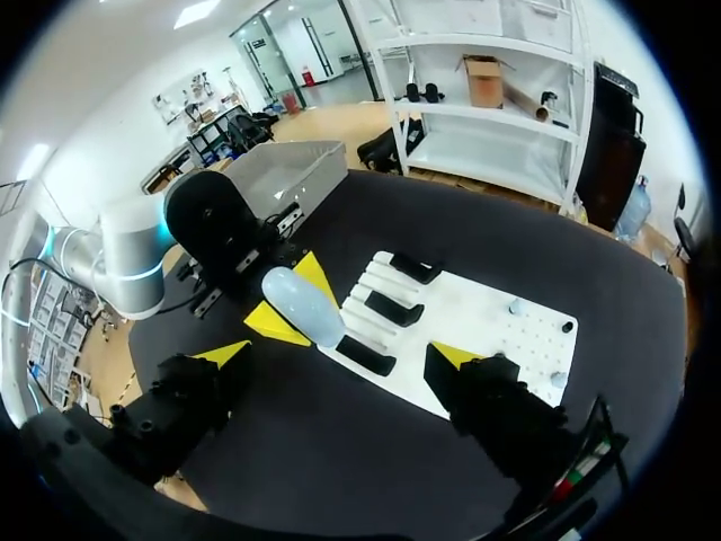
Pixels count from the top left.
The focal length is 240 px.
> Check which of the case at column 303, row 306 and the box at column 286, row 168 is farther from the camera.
box
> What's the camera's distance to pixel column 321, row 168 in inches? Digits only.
16.3
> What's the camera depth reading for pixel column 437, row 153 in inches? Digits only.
56.9
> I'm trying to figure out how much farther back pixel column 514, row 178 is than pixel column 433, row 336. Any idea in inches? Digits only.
34.2
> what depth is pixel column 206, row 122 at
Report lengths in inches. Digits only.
121.3
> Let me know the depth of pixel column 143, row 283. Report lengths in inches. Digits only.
9.3
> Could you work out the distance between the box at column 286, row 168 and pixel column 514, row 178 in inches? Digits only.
51.2
